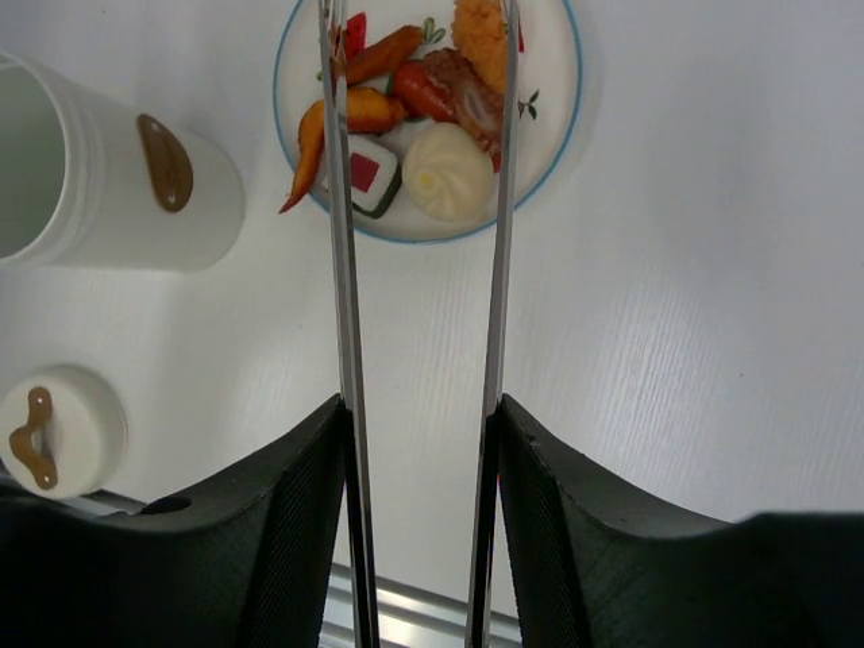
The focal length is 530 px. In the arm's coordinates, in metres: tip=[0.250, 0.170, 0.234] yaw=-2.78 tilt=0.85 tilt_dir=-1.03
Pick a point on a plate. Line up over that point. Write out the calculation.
Plate: at (550, 61)
Where the gripper would land: (484, 346)
Error right in the picture ≈ 0.041 m
Error up in the picture ≈ 0.184 m
Picture right, in the arm's axes = (cos(yaw), sin(yaw)) = (cos(-2.78), sin(-2.78)) = (-0.935, -0.354)
Picture up, in the arm's axes = (-sin(yaw), cos(yaw)) = (0.354, -0.935)
Move = error right × picture right + error up × picture up = 0.041 × (-0.935, -0.354) + 0.184 × (0.354, -0.935) = (0.027, -0.187) m
Goal = tip + move = (0.250, 0.170) + (0.027, -0.187) = (0.277, -0.017) m
Distance to move = √(0.027² + (-0.187)²) = 0.189 m
Lined up to begin with (within 0.02 m)? 0.189 ≥ 0.02, so no
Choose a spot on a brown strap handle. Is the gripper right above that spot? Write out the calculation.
Brown strap handle: at (41, 465)
Where the gripper would land: (484, 346)
Error right in the picture ≈ -0.343 m
Error up in the picture ≈ -0.101 m
Picture right, in the arm's axes = (cos(yaw), sin(yaw)) = (cos(-2.78), sin(-2.78)) = (-0.935, -0.354)
Picture up, in the arm's axes = (-sin(yaw), cos(yaw)) = (0.354, -0.935)
Move = error right × picture right + error up × picture up = -0.343 × (-0.935, -0.354) + (-0.101) × (0.354, -0.935) = (0.285, 0.216) m
Goal = tip + move = (0.250, 0.170) + (0.285, 0.216) = (0.535, 0.386) m
Distance to move = √(0.285² + 0.216²) = 0.358 m
Lined up (within 0.02 m)? 0.358 ≥ 0.02, so no
